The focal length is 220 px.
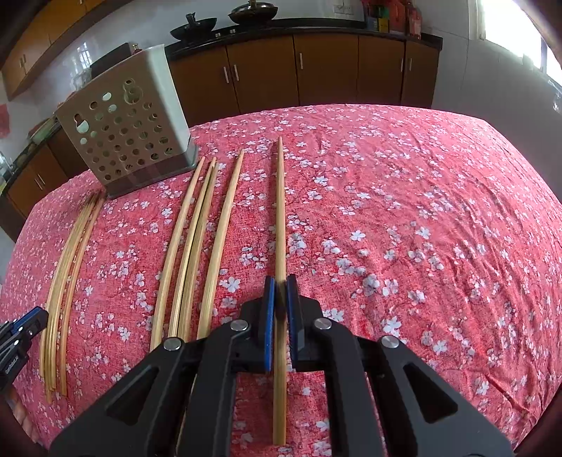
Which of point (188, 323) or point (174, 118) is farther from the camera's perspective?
point (174, 118)

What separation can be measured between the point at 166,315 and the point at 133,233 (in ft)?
0.313

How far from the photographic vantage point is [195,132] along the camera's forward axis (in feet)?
0.917

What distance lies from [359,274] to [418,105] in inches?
72.59

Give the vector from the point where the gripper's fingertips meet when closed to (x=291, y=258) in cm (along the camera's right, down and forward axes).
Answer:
(0.6, -1.7, 1.2)

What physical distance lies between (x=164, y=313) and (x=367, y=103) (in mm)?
1615

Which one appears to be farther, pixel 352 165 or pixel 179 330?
pixel 352 165

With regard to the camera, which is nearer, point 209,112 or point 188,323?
point 188,323

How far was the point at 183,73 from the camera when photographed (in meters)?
0.897

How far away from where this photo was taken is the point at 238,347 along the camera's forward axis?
2.78 inches

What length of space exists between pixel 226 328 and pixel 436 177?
233 mm

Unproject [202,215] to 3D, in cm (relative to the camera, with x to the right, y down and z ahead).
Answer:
(-6.3, -1.1, 16.7)

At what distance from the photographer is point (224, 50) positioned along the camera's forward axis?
0.853m

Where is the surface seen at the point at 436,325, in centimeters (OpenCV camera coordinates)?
(9.6, 6.0, 9.8)

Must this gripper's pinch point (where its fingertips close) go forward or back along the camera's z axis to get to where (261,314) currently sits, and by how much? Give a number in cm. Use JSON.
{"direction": "back", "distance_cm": 4.3}

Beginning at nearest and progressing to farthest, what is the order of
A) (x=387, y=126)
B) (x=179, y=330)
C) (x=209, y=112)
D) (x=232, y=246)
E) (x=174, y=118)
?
(x=179, y=330) < (x=232, y=246) < (x=174, y=118) < (x=387, y=126) < (x=209, y=112)

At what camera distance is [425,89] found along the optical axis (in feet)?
3.739

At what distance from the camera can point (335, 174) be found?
0.190m

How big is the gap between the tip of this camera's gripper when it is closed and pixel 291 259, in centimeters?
2.1

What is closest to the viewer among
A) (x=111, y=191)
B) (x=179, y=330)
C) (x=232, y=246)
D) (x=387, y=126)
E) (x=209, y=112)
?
(x=179, y=330)

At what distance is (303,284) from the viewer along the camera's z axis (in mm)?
129

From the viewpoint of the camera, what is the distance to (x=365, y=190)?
17.5cm

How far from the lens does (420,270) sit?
123 millimetres

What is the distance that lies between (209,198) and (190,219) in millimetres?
25

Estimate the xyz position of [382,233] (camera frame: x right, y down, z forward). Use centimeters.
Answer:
(7.4, 0.4, 14.5)

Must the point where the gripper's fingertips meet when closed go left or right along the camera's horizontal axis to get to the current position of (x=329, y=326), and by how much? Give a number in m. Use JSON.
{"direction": "right", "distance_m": 0.018}
